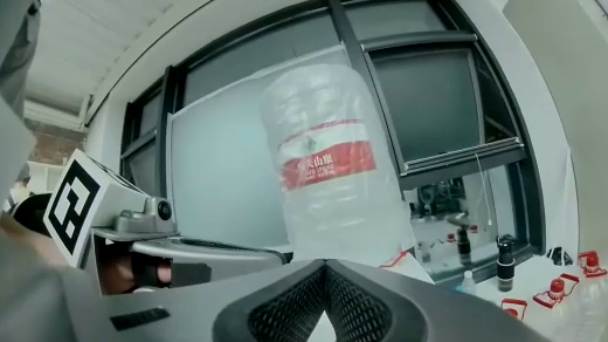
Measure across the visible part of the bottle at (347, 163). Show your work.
Real span ≈ 21.4 cm
Edge pixels: (279, 179), (388, 155)
Apparent span = sqrt((388 - 279)^2 + (179 - 155)^2) = 112 px
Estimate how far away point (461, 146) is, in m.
0.987
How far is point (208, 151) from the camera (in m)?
1.153
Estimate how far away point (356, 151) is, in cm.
29.8
